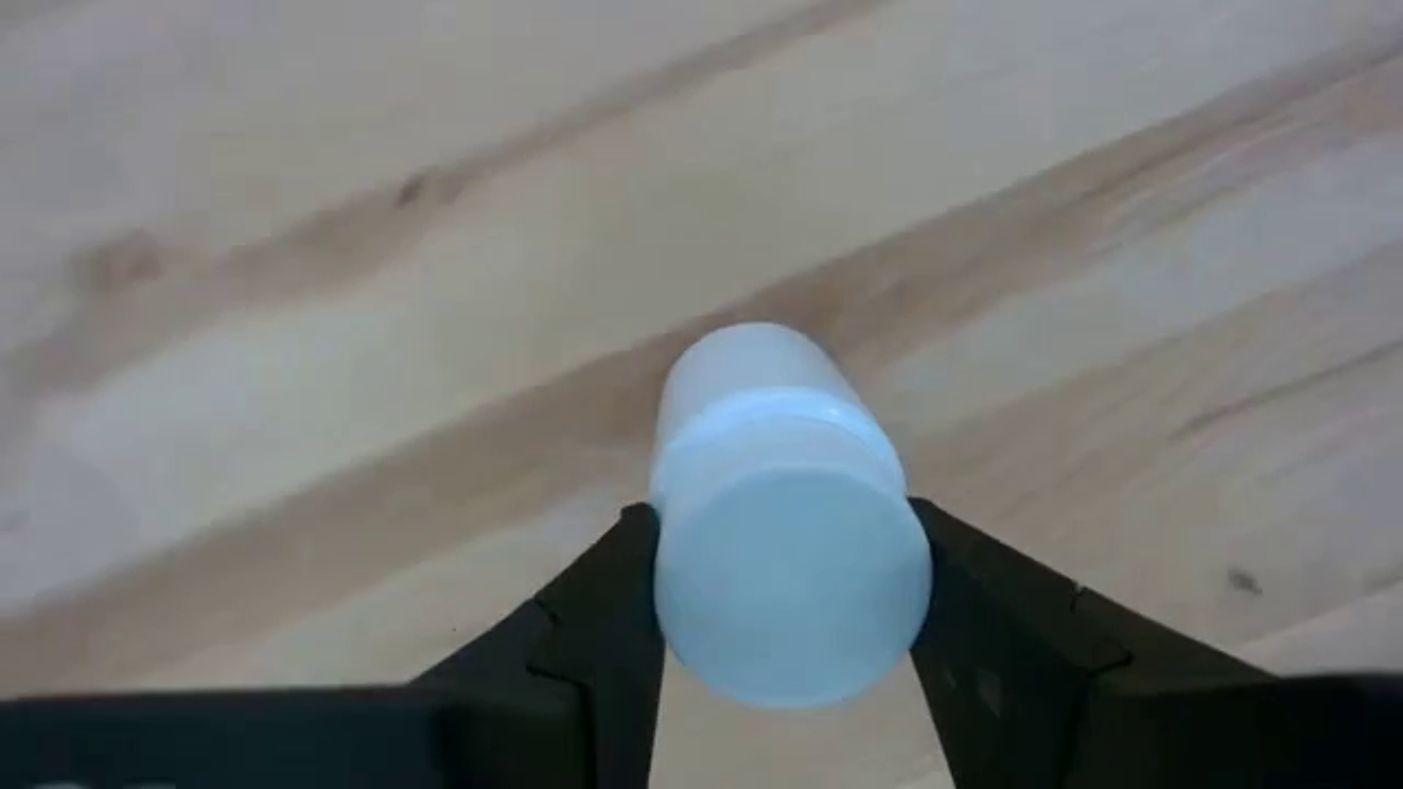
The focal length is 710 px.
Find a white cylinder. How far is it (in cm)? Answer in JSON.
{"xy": [792, 588], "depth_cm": 8.7}
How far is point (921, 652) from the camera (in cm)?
9.2
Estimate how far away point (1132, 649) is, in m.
0.061
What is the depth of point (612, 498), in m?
0.160
